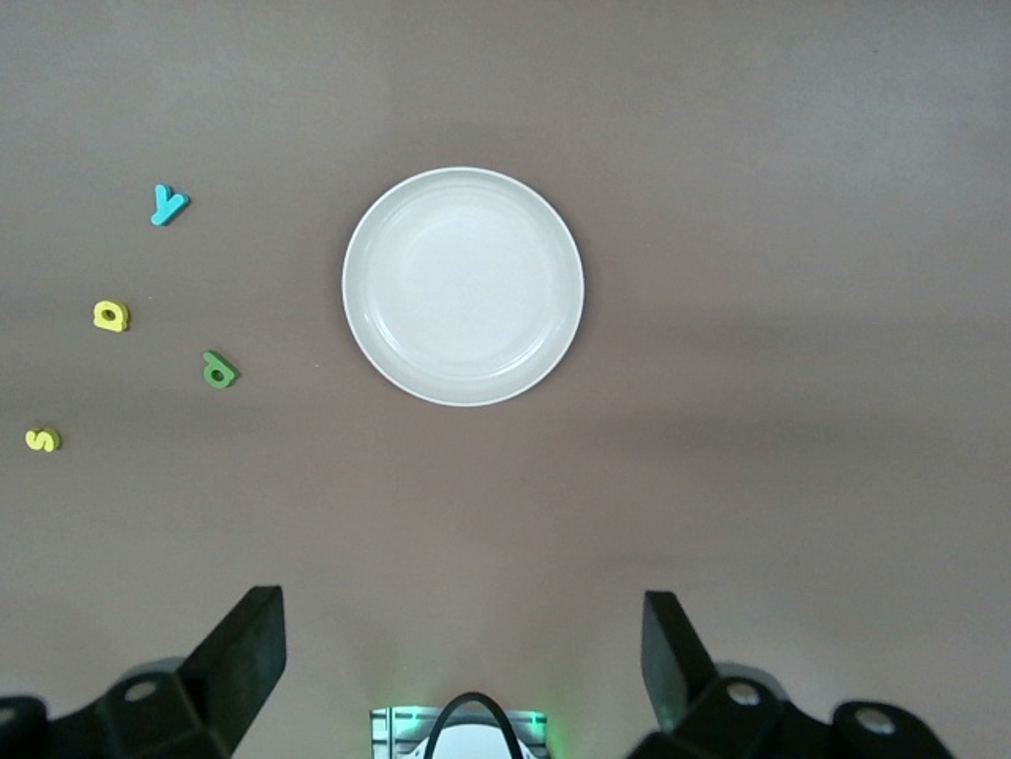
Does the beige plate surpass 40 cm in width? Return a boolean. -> False
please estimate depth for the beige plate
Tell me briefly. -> Relative to the camera, the beige plate sits at a depth of 52.3 cm.
